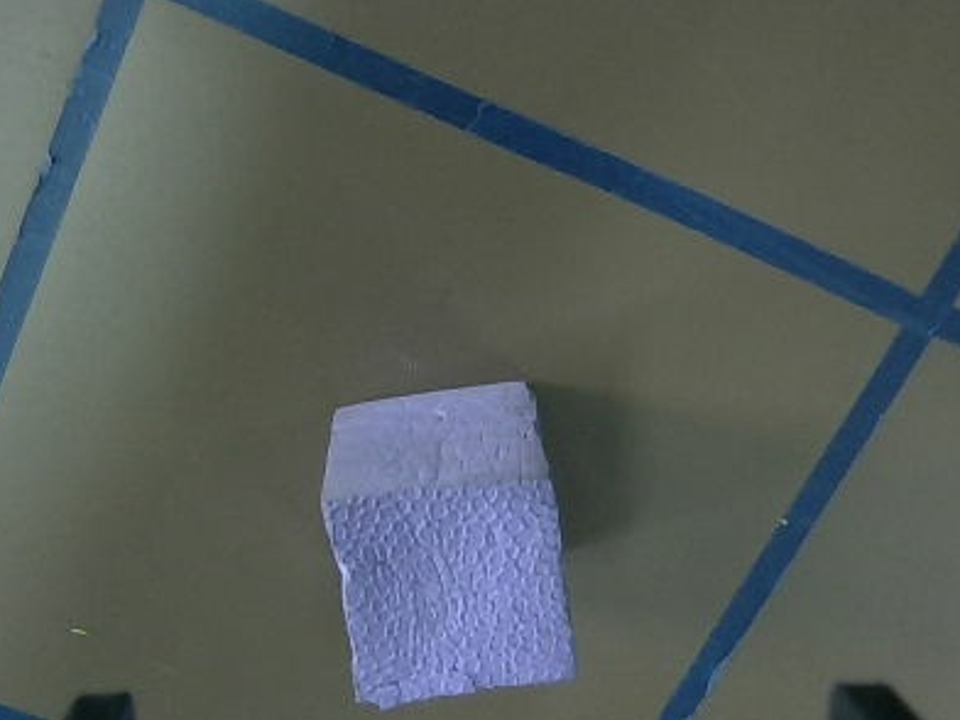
- The block at (x=446, y=547) length?
- 8.2 centimetres
- Does the block at (x=446, y=547) fit in 10 centimetres of space side to side?
- yep
- Checking: how far is the block at (x=446, y=547) from my camera right now?
- 27.2 centimetres
